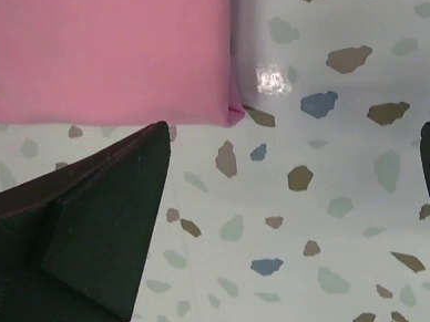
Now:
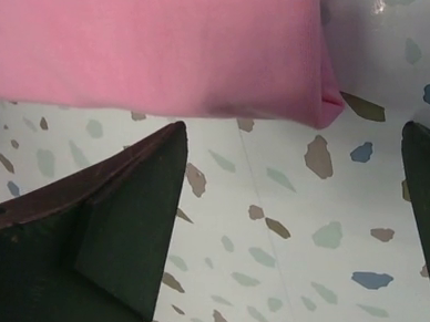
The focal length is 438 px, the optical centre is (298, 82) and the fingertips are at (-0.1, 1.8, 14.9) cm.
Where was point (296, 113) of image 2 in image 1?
[212, 117]
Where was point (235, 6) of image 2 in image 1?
[171, 39]
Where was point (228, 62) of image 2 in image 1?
[163, 81]
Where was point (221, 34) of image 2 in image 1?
[157, 58]
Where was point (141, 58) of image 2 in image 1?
[90, 79]
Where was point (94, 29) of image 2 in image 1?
[51, 55]
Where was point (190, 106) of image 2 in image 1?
[129, 117]
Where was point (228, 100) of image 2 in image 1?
[161, 110]
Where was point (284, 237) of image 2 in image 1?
[195, 236]
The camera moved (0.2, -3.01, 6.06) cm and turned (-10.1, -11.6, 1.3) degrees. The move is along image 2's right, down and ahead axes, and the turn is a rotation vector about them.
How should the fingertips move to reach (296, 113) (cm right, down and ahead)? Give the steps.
Same point in image 1: (212, 117)
Lens distortion: small
With the camera's turn undone = (212, 117) rotated by (10.1, 11.6, -1.3) degrees = (302, 40)
Parallax in y = 40 − 113 = -73 px
Pixels from centre = 40 − 82 = -42 px
Depth = (focal length × move down − pixels from centre × move ahead) / parallax = (438 × (-3.01) − (-42) × 6.06) / (-73) = (-1318.38 − (-254.52)) / (-73) = -1063.86 / (-73) = 14.6 cm
Right of the camera = (x − centre x) × depth / focal length = (296 − 298) × 14.6 / 438 = -0.1 cm
Down from the camera = (y − centre y) × depth / focal length = (113 − 82) × 14.6 / 438 = 1.0 cm
Offset = (right, down, depth) − fingertips = (-0.1, 1.0, 14.6) − (-0.1, 1.8, 14.9) = (0.0, -0.8, -0.3) cm
Would closing now pinch that exact spot? yes
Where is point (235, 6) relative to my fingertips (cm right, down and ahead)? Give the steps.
Same point in image 1: (171, 39)
Lens distortion: small
With the camera's turn undone = (171, 39) rotated by (10.1, 11.6, -1.3) degrees = (259, -36)
Parallax in y = -36 − 6 = -42 px
Pixels from centre = -36 − 82 = -118 px
Depth = (focal length × move down − pixels from centre × move ahead) / parallax = (438 × (-3.01) − (-118) × 6.06) / (-42) = (-1318.38 − (-715.08)) / (-42) = -603.3 / (-42) = 14.4 cm
Right of the camera = (x − centre x) × depth / focal length = (235 − 298) × 14.4 / 438 = -2.1 cm
Down from the camera = (y − centre y) × depth / focal length = (6 − 82) × 14.4 / 438 = -2.5 cm
Offset = (right, down, depth) − fingertips = (-2.1, -2.5, 14.4) − (-0.1, 1.8, 14.9) = (-2.0, -4.3, -0.5) cm
Would closing now pinch that exact spot? no
